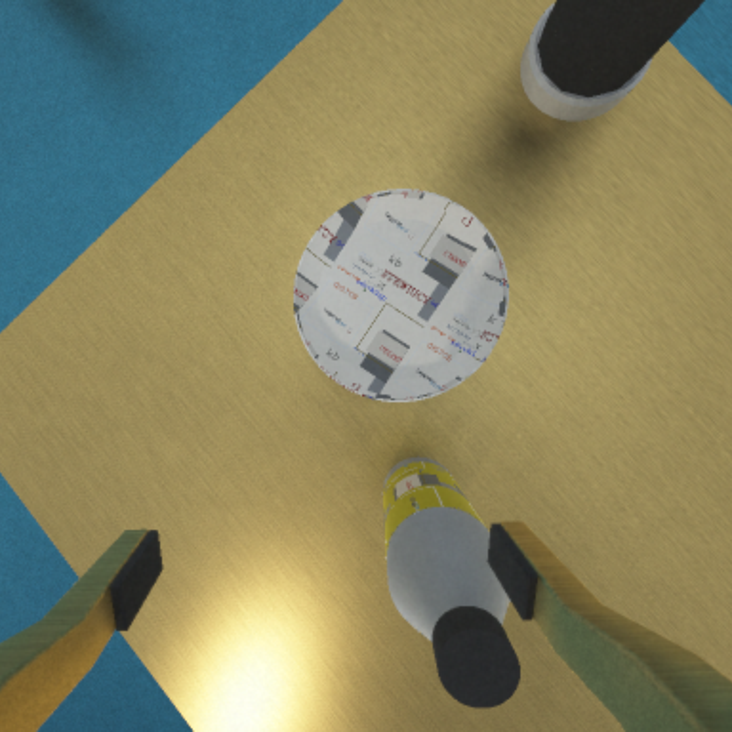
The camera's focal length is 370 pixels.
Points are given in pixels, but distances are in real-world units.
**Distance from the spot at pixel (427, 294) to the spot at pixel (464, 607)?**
About 8.8 inches.

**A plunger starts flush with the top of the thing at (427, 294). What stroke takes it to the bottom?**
About 0.6 inches.

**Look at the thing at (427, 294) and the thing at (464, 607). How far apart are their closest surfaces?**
About 2.0 inches.

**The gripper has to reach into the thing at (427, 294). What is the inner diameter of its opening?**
About 6.6 inches.

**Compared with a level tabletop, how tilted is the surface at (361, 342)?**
About 0 degrees.

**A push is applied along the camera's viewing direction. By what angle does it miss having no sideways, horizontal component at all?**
About 2 degrees.

